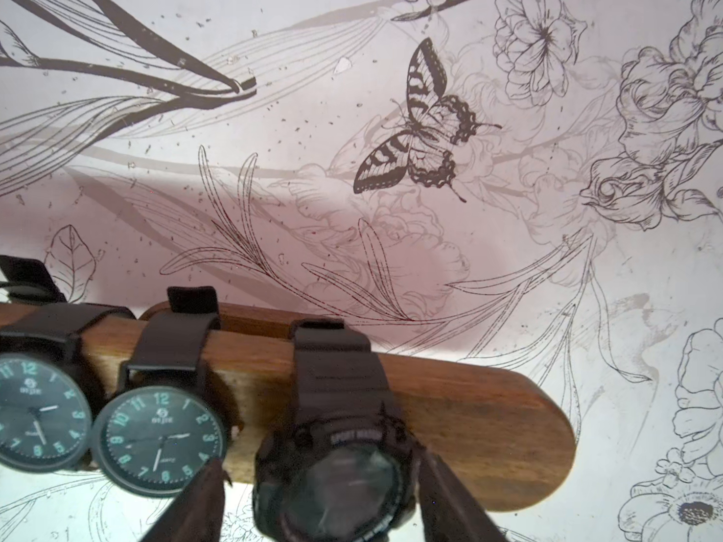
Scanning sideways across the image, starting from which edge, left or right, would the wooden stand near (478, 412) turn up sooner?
Right
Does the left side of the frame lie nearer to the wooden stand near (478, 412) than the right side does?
No
